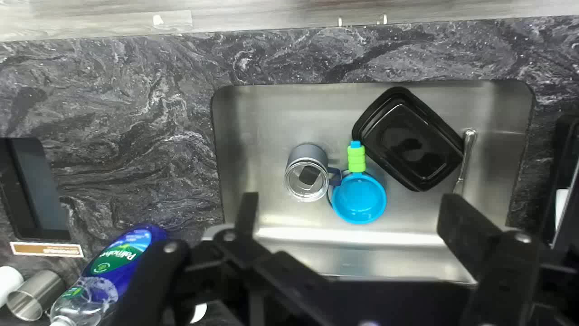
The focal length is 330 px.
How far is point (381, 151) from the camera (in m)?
0.683
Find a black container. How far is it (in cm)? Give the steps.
Position in the image: (413, 144)
Endpoints: (370, 105), (447, 175)
Span in the image = sqrt((447 - 370)^2 + (175 - 105)^2) = 104 px
Actual span ≈ 21.2 cm
Depth = focal length * actual span / span in the image = 330 * 21.2 / 104 = 67.3 cm
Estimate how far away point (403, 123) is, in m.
0.652
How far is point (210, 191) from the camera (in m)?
0.673
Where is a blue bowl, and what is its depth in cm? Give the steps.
Position in the image: (358, 196)
Endpoints: (341, 181), (378, 218)
Span in the image = sqrt((378 - 341)^2 + (218 - 181)^2) = 52 px
Actual span ≈ 11.6 cm
Depth = focal length * actual span / span in the image = 330 * 11.6 / 52 = 73.6 cm
